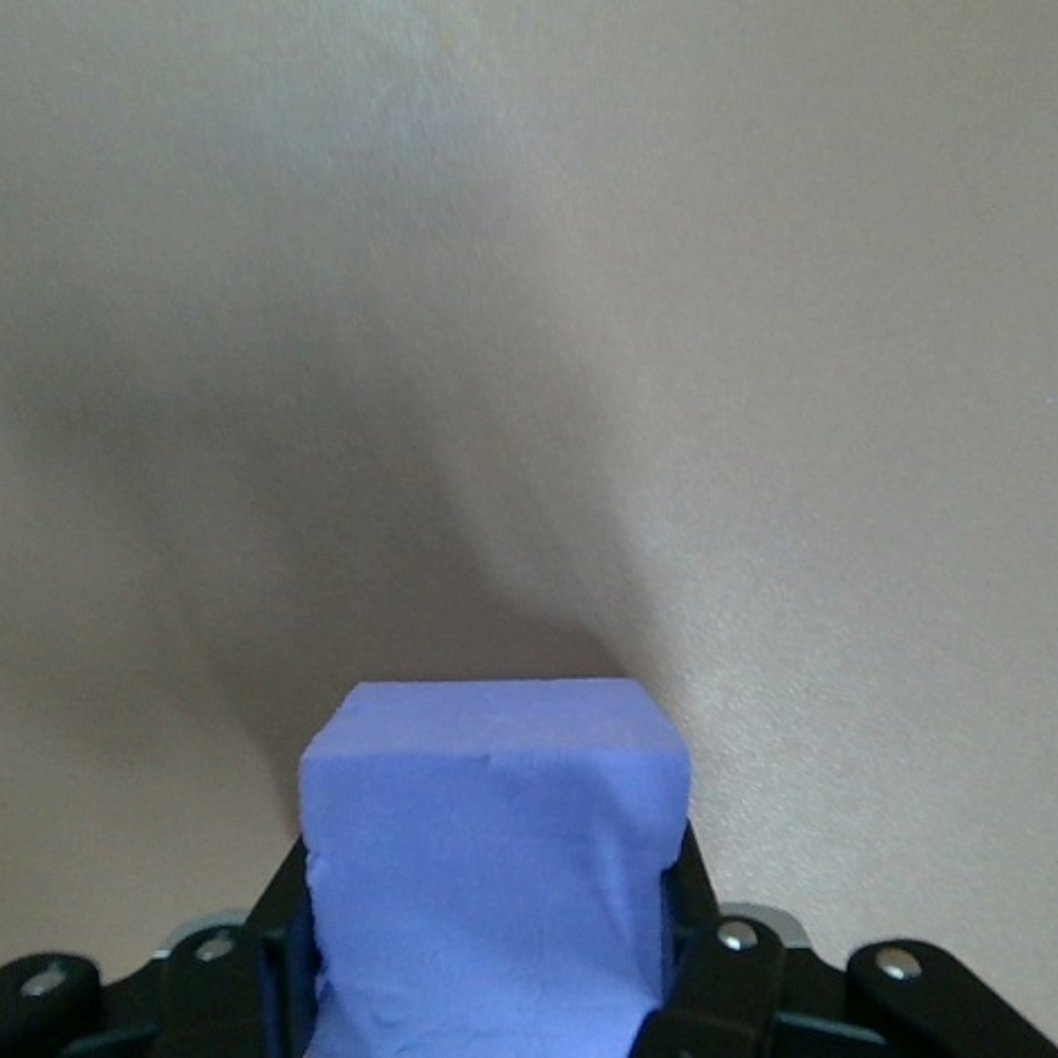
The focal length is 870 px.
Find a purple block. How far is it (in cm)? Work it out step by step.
Location: (494, 828)
Opposite edges: (310, 877), (657, 877)
Apparent size = 657 - 310 = 347 px
Actual size ≈ 5.3 cm
Distance = focal length · actual size / apparent size = 870 · 5.3 / 347 = 13.3 cm
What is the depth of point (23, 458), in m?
0.184
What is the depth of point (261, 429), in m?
0.186
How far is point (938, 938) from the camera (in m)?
0.194
